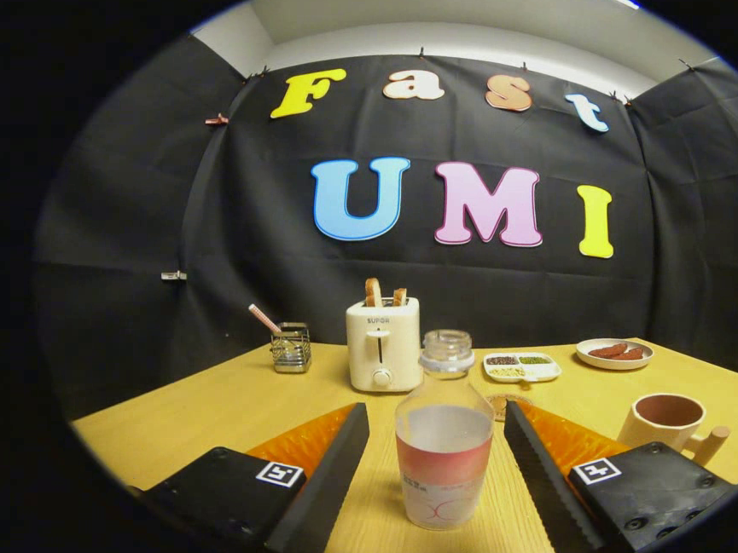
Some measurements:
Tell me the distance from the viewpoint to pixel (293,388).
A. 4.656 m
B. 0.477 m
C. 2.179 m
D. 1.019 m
B. 0.477 m
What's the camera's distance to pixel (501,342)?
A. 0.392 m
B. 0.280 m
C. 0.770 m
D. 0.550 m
C. 0.770 m
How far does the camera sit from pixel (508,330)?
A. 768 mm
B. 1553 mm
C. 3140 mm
A. 768 mm
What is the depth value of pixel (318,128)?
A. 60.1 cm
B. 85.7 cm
B. 85.7 cm
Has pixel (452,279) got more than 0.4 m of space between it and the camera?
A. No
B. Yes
B. Yes
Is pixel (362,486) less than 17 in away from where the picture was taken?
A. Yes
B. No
A. Yes
